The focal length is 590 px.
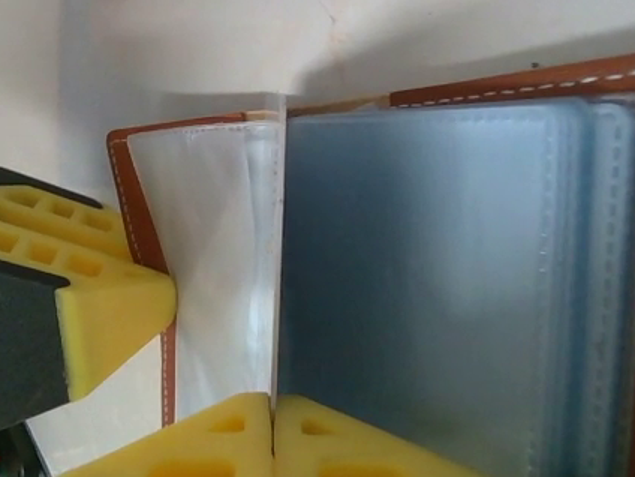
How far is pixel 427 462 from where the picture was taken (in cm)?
7.2

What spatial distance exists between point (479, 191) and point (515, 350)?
23 millimetres

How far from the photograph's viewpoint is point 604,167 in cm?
7.3

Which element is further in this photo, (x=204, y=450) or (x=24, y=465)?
(x=24, y=465)

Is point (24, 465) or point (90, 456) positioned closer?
point (90, 456)

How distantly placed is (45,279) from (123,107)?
0.09 m

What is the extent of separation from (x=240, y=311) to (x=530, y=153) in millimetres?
87

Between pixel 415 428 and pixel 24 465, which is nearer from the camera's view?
pixel 415 428

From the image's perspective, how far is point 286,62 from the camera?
131mm

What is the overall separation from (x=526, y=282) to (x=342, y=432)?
3.2cm

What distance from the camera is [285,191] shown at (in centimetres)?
12.4

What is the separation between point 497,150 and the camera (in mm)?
83

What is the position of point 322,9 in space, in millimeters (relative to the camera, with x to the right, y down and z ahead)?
(1, -47, 120)

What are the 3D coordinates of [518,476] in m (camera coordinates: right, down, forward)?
(0.028, 0.034, 0.087)

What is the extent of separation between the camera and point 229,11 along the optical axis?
0.15 meters

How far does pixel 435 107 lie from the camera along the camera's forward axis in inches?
3.64

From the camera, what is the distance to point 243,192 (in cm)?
13.7
